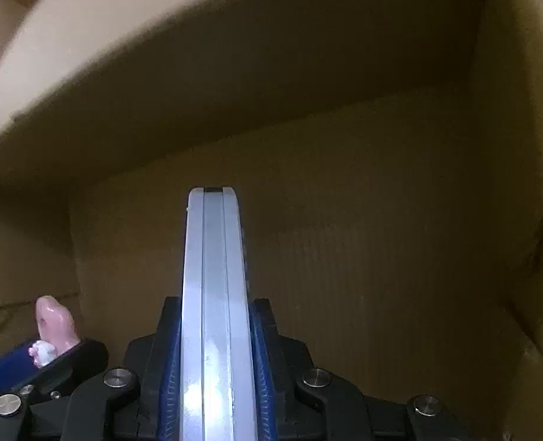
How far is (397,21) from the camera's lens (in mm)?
86

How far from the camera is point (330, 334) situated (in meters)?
0.167

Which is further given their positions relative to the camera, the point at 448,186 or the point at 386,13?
the point at 448,186

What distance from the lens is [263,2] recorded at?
73 mm

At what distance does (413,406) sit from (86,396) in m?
0.072

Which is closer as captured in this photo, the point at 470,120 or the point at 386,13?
the point at 386,13

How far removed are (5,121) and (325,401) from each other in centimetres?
15.0

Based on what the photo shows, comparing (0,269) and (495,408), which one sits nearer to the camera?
(495,408)

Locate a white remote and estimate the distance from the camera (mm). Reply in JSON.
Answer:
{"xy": [214, 311], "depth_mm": 99}

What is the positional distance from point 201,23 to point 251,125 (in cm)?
9.6

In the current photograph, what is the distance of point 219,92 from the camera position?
0.407 feet

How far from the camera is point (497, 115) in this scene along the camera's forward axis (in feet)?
0.327

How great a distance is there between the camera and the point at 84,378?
0.145 m

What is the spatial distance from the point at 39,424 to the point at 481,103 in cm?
16.9

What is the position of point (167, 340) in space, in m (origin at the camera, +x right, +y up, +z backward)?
(-0.027, -0.032, -0.090)

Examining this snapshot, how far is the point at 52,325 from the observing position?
0.154 meters

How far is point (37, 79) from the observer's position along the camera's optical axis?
0.111m

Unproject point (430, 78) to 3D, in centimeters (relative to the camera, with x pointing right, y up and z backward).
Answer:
(6.9, 5.8, -13.4)
